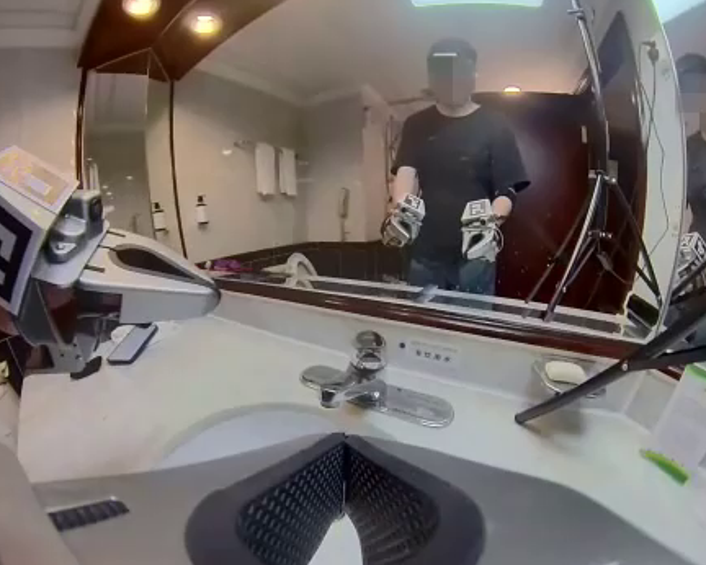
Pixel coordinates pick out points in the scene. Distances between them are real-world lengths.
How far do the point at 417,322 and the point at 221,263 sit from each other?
1395 mm

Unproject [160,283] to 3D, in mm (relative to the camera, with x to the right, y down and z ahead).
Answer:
(-130, -2, 142)

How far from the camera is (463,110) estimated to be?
85.7 cm

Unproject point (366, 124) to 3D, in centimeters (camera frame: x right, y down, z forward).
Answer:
(11.4, -126.0, 181.7)

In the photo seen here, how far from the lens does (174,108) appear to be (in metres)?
1.08

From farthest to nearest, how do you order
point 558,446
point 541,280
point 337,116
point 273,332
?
point 337,116 → point 541,280 → point 273,332 → point 558,446

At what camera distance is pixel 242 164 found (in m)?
1.53

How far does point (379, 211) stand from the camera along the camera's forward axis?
2.21 m

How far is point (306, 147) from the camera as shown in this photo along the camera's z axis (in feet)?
6.58

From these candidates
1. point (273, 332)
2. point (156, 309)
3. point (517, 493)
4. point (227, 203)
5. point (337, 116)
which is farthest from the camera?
point (337, 116)

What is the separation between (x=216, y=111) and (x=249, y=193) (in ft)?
1.93

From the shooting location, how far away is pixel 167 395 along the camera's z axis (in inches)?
14.29

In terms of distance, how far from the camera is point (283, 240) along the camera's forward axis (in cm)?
196.9

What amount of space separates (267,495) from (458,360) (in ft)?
1.30

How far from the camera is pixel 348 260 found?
2145 millimetres

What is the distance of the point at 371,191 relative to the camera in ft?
6.65

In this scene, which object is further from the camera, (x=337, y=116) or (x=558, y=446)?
(x=337, y=116)

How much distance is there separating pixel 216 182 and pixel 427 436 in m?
1.68

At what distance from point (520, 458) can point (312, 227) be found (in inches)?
84.26

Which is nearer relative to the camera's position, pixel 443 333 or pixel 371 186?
pixel 443 333

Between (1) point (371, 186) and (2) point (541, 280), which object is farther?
(1) point (371, 186)

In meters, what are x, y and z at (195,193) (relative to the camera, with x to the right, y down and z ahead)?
(-0.923, -0.543, 1.283)

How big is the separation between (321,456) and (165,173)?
1.61m
